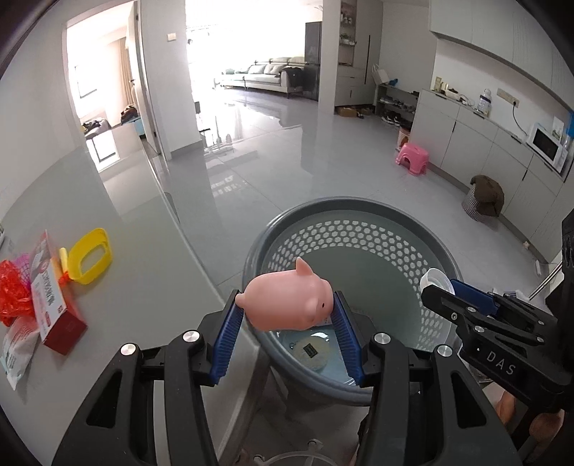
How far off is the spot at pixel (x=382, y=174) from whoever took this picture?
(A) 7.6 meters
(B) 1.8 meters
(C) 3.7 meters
(B)
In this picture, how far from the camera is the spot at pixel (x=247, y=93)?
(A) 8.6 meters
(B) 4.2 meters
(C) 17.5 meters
(B)
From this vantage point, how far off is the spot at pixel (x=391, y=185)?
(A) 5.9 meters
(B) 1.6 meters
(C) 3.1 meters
(B)
